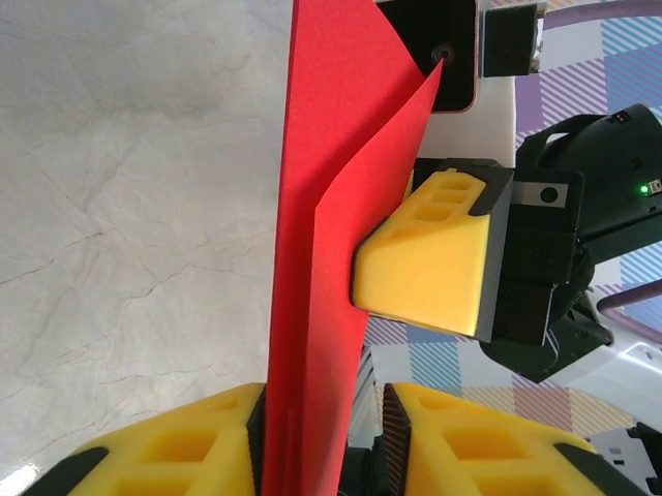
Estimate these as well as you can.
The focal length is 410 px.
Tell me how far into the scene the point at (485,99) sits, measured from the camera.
Approximately 14.9 centimetres.
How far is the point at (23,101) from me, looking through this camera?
Estimated at 21.2 centimetres.
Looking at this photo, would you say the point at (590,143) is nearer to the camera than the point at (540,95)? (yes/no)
Yes.
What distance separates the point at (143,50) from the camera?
The camera is 29.8 centimetres from the point at (143,50).
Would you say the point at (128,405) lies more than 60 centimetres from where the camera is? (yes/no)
No.
